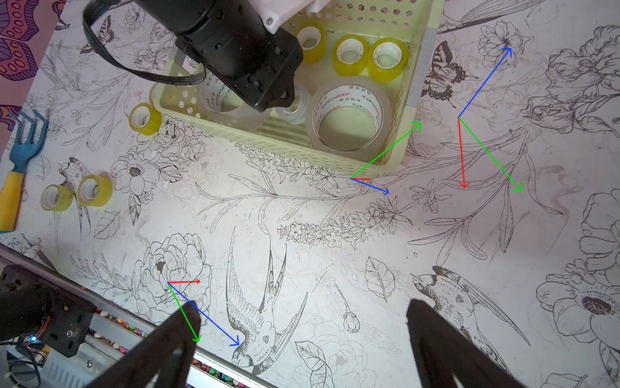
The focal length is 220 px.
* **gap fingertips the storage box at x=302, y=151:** 0.153 metres
